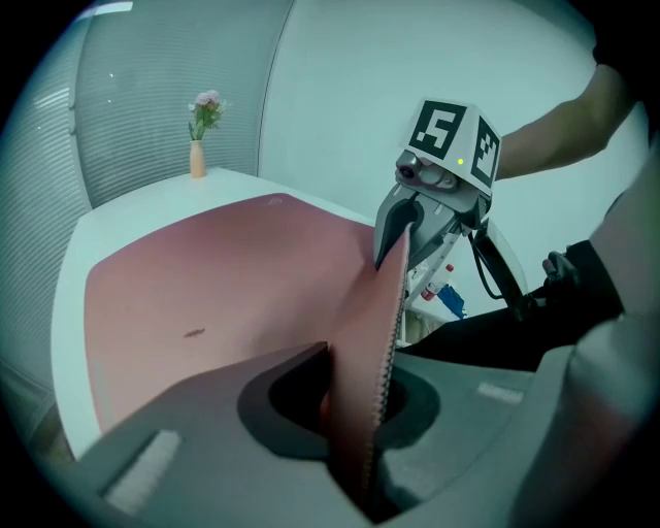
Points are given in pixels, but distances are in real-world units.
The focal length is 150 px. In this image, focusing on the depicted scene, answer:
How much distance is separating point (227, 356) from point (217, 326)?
0.102ft

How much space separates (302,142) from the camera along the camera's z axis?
905mm

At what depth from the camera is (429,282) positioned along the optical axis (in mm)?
574

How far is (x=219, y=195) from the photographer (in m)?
0.345

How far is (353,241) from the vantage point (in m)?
0.240

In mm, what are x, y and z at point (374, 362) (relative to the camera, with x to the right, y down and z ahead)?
(22, 49, 67)

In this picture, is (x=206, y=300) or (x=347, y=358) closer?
(x=347, y=358)

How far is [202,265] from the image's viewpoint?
162 millimetres

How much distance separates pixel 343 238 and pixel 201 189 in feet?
1.475

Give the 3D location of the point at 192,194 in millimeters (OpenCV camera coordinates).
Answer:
(-374, -187, 320)

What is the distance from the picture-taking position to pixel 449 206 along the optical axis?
0.119 metres

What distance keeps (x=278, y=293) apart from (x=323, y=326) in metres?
0.057

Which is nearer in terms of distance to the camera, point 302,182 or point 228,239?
point 228,239

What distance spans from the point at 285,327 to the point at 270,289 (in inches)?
1.74

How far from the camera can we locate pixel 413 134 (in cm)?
11.4

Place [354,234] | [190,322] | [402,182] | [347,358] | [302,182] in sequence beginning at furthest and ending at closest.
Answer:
[302,182] → [354,234] → [402,182] → [190,322] → [347,358]

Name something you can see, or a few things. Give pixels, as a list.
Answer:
- flower (207, 100)

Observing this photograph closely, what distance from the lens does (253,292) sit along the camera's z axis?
153 millimetres
